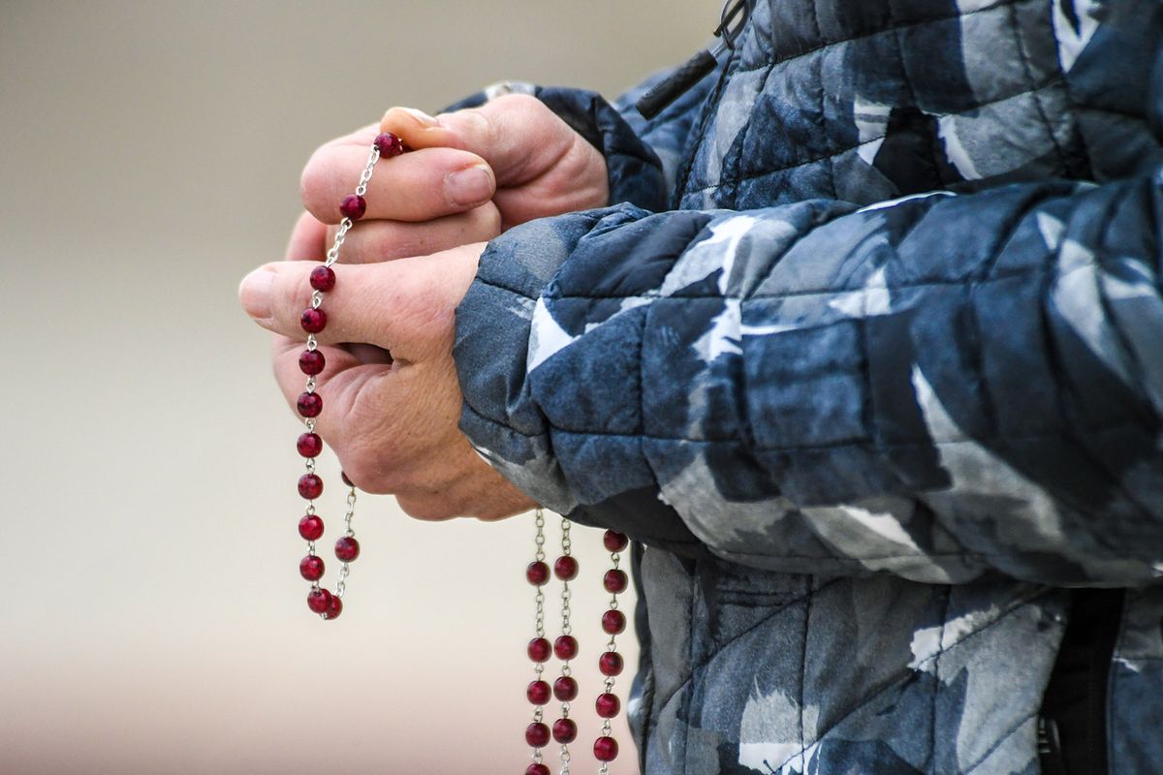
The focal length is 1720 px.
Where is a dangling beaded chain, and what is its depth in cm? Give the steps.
Position in the image: (316, 404)
Edges: (313, 610), (379, 136)
Size in the image = sqrt((379 - 313)^2 + (610 - 136)^2) = 479 px
Physical size ≈ 13.5 cm
Depth = focal length * physical size / size in the image = 1720 * 13.5 / 479 = 48.5 cm
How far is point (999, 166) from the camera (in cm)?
39.7
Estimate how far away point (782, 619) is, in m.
0.416
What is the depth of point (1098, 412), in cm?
34.7
